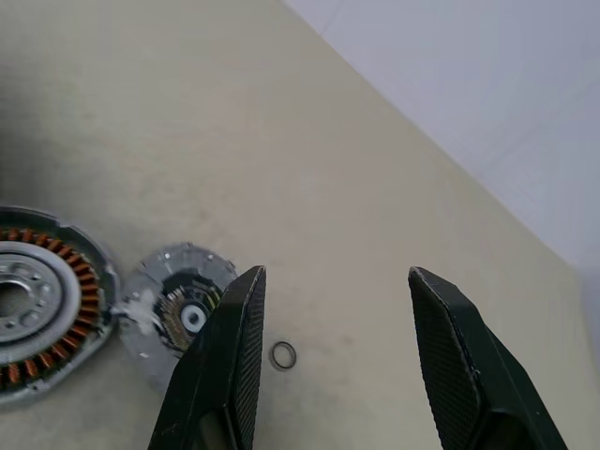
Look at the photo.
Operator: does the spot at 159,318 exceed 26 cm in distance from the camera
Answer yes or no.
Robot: No.
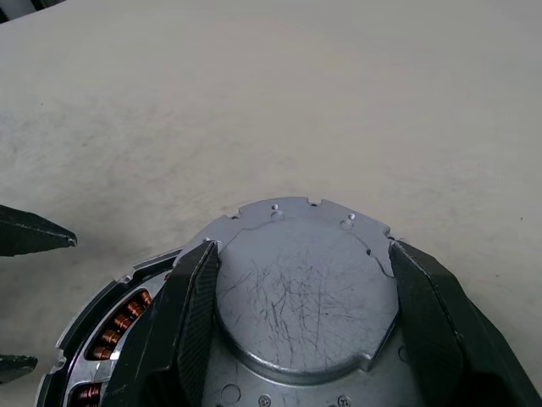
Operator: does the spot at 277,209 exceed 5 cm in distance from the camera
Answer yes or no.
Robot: Yes.
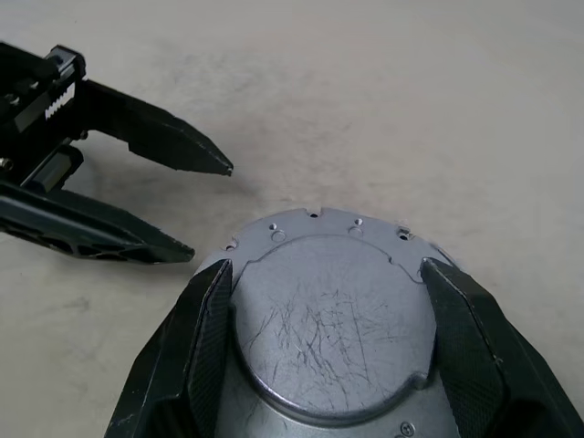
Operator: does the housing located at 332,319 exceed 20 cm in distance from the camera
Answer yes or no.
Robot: No.
